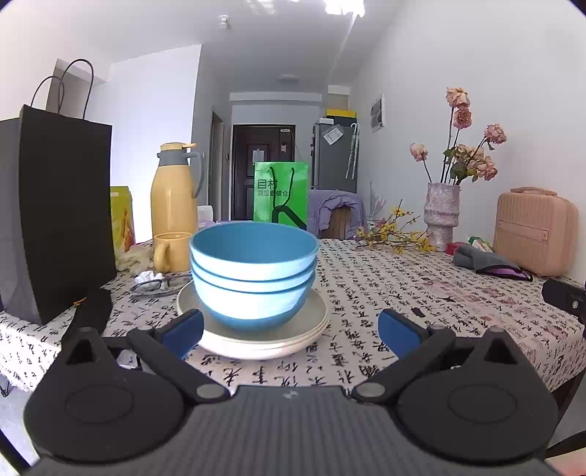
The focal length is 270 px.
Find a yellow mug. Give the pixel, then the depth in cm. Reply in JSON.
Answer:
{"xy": [172, 253], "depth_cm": 56.5}

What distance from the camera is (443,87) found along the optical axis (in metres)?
1.267

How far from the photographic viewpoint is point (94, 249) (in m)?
0.428

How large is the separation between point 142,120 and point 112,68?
3.526ft

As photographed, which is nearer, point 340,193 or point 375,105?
point 340,193

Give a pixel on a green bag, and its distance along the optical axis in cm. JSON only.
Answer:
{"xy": [282, 196], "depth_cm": 86.0}

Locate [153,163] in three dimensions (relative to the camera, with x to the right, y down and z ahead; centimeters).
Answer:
(-160.5, -93.3, 279.2)

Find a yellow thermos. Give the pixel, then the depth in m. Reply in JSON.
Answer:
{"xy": [176, 194], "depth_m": 0.683}

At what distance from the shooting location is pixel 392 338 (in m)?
0.120

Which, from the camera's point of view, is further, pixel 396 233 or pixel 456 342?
pixel 396 233

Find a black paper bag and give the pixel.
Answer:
[55,212]

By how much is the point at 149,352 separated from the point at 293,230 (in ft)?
0.990

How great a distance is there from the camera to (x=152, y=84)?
8.522 ft

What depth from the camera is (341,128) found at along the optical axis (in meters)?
3.256

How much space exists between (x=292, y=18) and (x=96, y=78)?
256.4 centimetres

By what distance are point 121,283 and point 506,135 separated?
4.625ft

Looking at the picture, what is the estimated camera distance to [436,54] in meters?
1.251

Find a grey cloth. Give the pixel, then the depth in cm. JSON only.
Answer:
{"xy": [483, 260], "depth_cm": 60.0}

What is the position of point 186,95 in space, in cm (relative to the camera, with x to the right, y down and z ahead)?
(-121.3, -171.0, 266.2)

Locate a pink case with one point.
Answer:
[531,231]

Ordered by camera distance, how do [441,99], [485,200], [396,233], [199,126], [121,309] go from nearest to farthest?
[121,309] → [396,233] → [485,200] → [441,99] → [199,126]

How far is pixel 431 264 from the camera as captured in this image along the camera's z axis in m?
0.702

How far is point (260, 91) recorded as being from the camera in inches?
173.43
